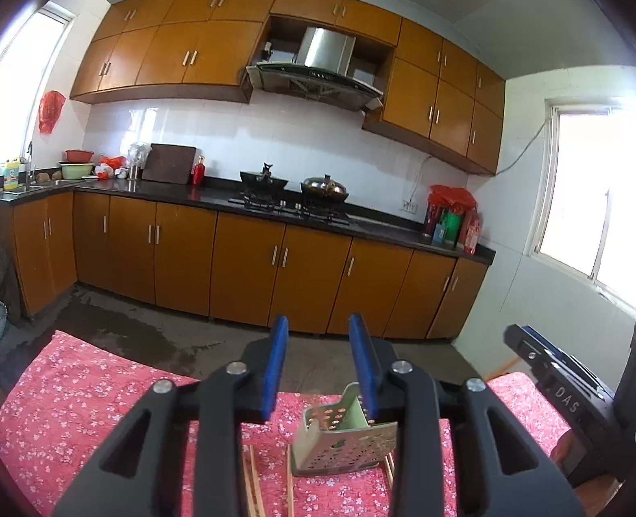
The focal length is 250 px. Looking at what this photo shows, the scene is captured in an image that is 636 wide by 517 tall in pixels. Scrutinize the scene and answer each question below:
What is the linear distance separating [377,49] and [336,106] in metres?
0.580

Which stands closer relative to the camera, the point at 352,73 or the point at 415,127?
the point at 415,127

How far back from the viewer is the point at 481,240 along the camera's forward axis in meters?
1.736

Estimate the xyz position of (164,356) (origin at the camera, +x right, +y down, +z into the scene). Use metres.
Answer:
(-0.804, 0.514, 1.059)

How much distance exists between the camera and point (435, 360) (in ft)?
5.216

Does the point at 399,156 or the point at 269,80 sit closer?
the point at 269,80

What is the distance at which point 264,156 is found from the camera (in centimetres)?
168.8

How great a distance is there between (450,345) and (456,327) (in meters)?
0.190

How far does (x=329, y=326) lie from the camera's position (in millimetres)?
1569

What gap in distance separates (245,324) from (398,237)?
3.631 ft

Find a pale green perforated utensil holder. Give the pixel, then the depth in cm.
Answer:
(345, 442), 20.6 cm

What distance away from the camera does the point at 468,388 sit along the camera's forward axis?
0.228 ft

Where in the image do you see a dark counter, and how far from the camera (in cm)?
(190,194), 130.2 cm

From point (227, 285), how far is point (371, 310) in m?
0.908

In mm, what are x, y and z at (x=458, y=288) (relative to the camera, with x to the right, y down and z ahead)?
(1030, 217, 1614)

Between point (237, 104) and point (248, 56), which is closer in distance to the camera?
point (248, 56)

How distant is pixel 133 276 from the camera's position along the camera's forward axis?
1256 mm

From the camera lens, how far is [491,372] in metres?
1.351

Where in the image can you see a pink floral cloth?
(76, 406)

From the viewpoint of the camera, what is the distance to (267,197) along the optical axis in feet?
4.855
